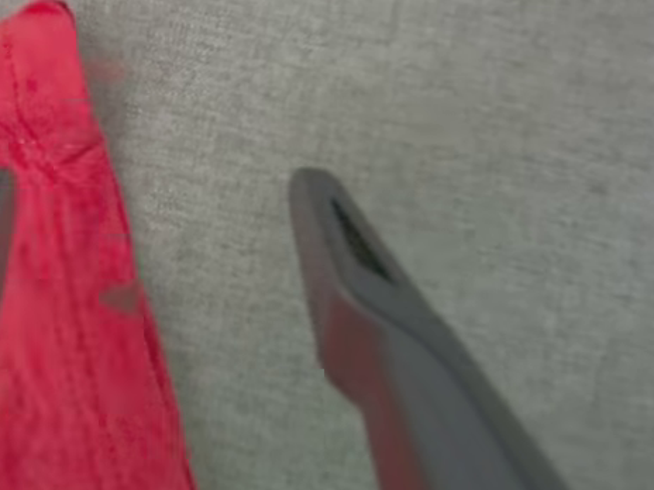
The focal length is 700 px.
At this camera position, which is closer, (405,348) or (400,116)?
(405,348)

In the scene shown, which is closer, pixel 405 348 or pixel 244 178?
pixel 405 348

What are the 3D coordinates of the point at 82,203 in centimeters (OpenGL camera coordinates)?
(-4.8, 0.8, -13.2)

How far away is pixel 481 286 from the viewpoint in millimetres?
148

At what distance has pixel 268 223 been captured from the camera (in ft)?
0.460

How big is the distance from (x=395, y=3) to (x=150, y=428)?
0.326ft

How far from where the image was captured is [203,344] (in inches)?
5.44

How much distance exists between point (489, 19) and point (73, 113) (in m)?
0.087

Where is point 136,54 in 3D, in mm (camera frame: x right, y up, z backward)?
(-38, 39, -136)

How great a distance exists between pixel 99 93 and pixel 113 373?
0.057m

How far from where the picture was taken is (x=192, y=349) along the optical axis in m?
0.138

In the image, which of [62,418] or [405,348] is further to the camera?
[62,418]

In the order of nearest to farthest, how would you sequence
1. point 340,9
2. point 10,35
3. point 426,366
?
point 426,366 < point 10,35 < point 340,9

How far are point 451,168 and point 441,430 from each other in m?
0.080

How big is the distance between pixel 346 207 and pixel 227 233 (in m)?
0.045

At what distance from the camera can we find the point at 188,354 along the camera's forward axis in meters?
0.138

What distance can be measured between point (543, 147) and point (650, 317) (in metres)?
0.038

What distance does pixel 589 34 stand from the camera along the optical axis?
154mm

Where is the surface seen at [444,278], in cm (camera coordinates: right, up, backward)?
(2.2, -0.6, -14.6)

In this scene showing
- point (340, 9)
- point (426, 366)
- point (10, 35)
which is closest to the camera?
point (426, 366)

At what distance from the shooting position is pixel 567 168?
0.152m

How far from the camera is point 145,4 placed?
136 millimetres

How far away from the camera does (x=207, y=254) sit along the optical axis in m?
0.138
